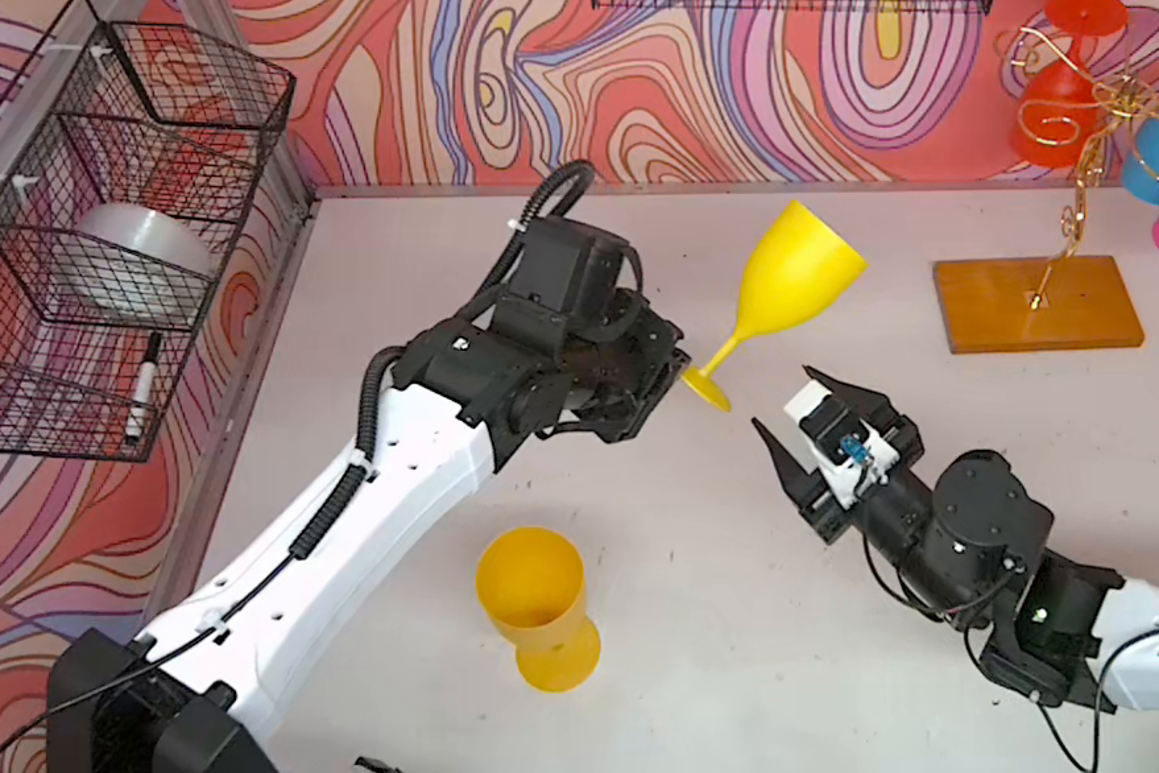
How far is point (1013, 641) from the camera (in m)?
0.590
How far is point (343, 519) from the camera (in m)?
0.468
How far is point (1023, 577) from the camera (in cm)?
57.1
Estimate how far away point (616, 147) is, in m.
1.238
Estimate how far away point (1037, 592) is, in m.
0.626
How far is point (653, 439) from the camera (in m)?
0.728
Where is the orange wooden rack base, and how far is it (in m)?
(1046, 302), 1.103 m
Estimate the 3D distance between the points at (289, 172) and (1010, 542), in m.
1.011
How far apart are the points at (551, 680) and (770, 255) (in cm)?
42.2
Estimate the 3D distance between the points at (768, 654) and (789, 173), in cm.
63.0
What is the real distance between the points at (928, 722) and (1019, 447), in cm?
30.2
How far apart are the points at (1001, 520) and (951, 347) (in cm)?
52.7
